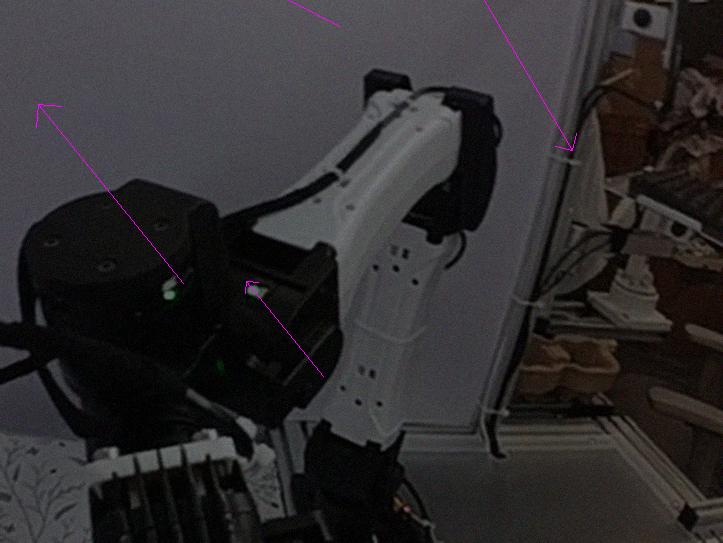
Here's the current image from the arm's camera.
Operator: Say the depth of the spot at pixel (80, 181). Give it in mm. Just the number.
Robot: 663
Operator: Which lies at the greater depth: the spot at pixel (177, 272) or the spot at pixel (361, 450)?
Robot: spot at pixel (361, 450)
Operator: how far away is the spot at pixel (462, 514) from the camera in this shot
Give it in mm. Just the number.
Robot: 731
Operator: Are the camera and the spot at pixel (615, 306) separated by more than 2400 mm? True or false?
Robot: False
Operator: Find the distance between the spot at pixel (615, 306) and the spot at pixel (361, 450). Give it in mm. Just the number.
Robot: 984
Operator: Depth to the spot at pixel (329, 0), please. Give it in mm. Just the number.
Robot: 660
